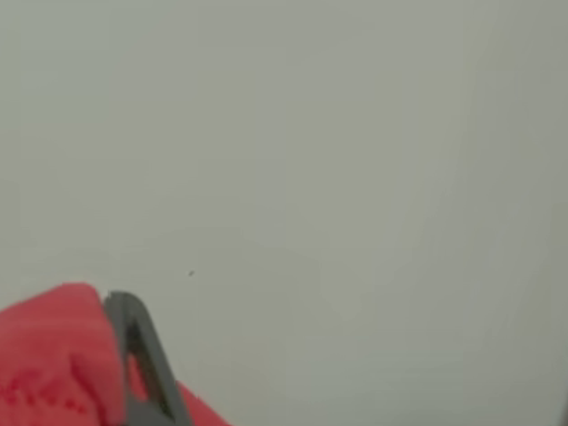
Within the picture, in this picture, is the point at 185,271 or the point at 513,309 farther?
the point at 513,309

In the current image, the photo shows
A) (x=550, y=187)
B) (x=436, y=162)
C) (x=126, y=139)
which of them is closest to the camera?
(x=126, y=139)

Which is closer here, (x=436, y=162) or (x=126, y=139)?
(x=126, y=139)

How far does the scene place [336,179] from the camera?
2.065ft

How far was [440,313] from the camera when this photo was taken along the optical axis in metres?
0.774

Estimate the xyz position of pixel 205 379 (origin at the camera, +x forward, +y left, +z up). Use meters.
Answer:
(0.588, 0.071, -0.146)

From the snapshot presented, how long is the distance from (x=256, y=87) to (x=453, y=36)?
0.715 ft

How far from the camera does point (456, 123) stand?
70.8cm

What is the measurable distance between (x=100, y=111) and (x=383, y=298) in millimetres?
364

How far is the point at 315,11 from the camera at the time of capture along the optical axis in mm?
569

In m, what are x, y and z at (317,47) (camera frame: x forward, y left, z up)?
(0.580, -0.020, 0.133)

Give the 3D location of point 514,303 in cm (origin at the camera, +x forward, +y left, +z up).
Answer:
(86.2, -25.4, -10.6)

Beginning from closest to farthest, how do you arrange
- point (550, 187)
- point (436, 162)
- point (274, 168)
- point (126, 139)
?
point (126, 139), point (274, 168), point (436, 162), point (550, 187)

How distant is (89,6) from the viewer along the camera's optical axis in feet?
1.462

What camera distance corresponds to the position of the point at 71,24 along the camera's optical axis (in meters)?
0.439

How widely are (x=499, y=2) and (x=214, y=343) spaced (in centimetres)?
40.8

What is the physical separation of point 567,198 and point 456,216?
0.624 feet

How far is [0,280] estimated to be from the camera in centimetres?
44.6

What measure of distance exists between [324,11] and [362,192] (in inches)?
6.60

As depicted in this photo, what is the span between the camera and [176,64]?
0.498 m

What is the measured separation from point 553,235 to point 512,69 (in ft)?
0.752

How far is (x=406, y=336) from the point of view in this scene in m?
0.750

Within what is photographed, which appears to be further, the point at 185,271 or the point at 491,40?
the point at 491,40
